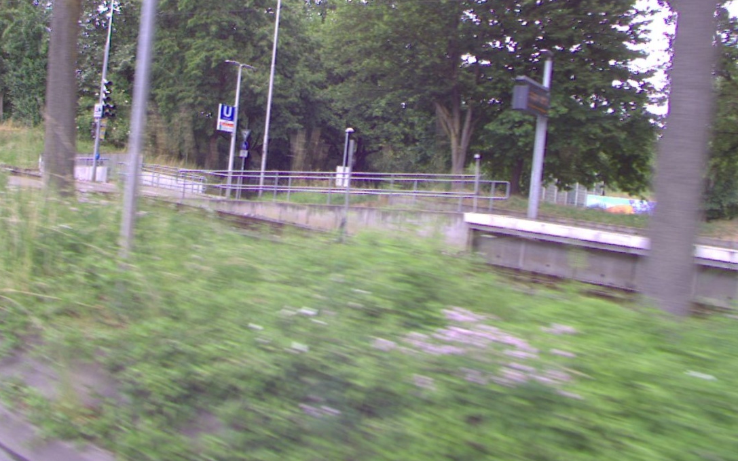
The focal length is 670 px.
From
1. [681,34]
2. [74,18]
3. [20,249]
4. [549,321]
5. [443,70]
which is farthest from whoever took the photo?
[443,70]

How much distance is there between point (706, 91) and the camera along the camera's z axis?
158 inches

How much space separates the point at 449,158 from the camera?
2272cm

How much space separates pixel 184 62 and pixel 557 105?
19.7m

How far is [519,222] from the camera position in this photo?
1545 centimetres

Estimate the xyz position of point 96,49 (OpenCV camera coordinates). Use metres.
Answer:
(-14.37, -9.17, 33.84)

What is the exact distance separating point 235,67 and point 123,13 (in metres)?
11.1

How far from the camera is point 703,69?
4.05 m

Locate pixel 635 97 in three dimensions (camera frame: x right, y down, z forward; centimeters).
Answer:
(863, -421, 2220)

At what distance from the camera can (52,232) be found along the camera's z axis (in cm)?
493

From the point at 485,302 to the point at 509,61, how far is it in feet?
54.0

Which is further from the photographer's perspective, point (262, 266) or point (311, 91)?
point (311, 91)

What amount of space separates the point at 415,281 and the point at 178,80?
28847 millimetres

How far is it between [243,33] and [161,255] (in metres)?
26.4

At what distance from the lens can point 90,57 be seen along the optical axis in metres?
32.9

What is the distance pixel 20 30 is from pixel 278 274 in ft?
106

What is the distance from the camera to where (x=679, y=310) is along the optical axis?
413 centimetres

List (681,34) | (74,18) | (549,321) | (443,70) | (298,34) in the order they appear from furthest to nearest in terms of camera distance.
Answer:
(298,34)
(443,70)
(74,18)
(549,321)
(681,34)

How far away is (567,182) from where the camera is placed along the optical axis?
87.1 feet

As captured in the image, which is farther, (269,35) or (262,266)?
(269,35)

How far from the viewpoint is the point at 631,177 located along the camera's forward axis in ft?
79.9

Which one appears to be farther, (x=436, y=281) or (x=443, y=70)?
(x=443, y=70)

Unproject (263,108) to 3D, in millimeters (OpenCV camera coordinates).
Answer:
(-4541, -5073, 28291)
